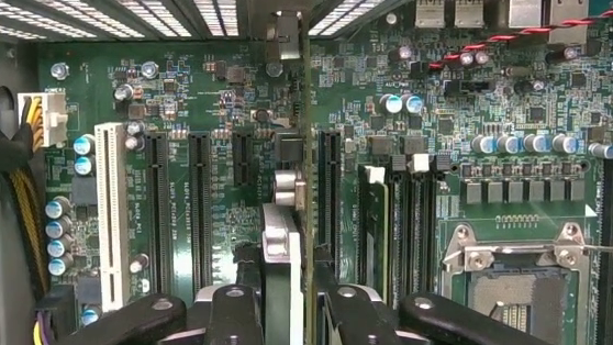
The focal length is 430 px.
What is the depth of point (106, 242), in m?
0.195
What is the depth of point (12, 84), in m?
0.191
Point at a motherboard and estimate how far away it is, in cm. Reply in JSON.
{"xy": [457, 170], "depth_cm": 21.2}
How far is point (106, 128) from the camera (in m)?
0.191
